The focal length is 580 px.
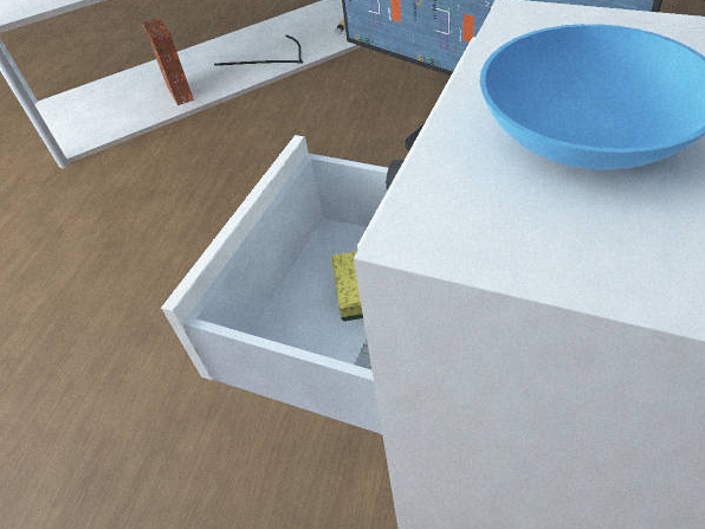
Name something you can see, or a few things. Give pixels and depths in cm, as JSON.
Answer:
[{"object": "bowl", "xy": [602, 95], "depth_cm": 34.5}]

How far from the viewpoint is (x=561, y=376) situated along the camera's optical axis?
28.6 cm

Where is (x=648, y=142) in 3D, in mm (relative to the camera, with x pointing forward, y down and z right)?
(311, -67, 164)

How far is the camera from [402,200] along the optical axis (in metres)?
0.31

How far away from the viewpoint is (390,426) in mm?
408

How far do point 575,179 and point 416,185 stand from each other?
0.09 m

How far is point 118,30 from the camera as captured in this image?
1721 mm

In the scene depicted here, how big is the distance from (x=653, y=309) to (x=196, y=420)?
71.8 cm

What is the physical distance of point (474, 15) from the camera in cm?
98.7

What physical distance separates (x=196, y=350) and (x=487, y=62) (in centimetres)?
34.2

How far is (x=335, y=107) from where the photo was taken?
133.7cm

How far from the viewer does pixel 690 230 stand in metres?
0.27

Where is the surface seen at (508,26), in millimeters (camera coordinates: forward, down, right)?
(423, -176, 115)

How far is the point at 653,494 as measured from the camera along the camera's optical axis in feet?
1.10
